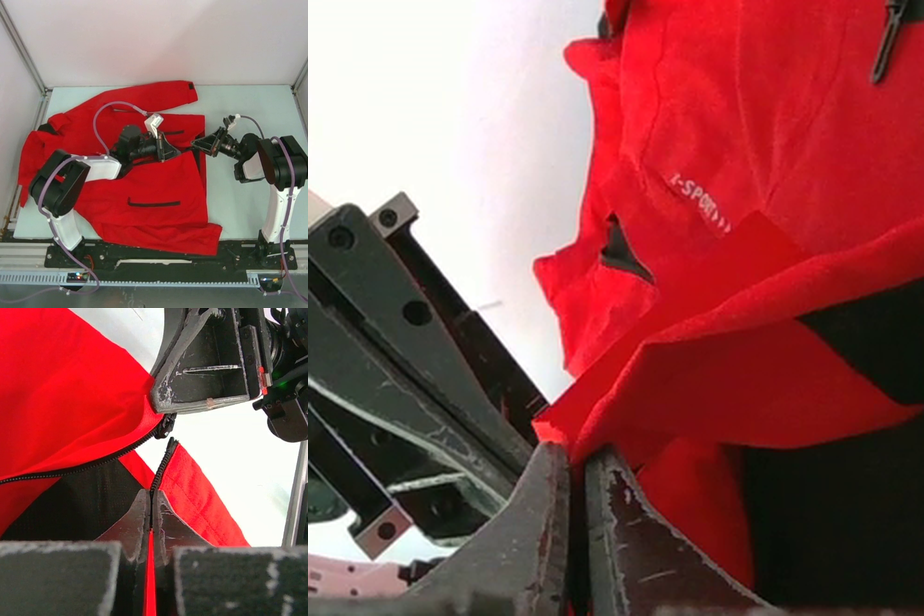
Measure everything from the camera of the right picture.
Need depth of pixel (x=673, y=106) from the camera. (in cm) Around 50.4 centimetres
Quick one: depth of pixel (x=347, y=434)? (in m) Around 0.240 metres
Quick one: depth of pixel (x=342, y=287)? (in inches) Around 9.1 inches
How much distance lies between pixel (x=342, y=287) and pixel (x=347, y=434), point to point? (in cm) Around 4.5 centimetres
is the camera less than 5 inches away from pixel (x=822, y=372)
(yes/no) No
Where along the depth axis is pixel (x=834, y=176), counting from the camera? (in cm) Around 33.1 centimetres
